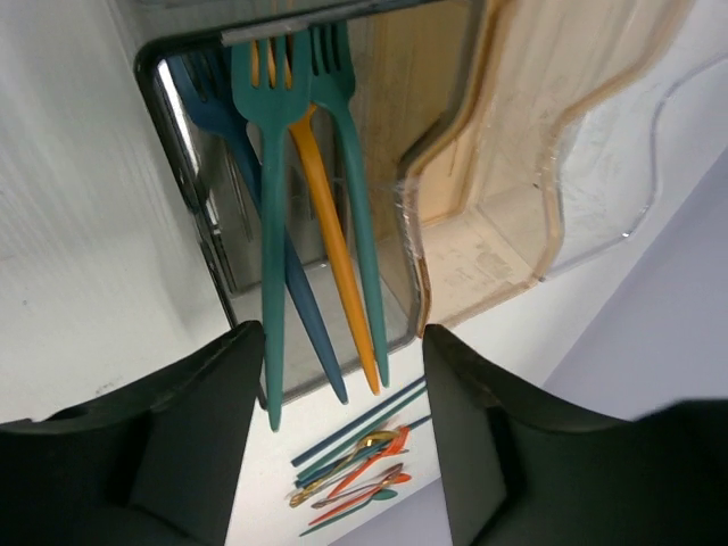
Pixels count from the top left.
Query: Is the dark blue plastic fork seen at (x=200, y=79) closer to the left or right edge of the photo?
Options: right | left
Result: left
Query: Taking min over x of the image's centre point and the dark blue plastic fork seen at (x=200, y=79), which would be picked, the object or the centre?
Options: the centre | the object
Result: the object
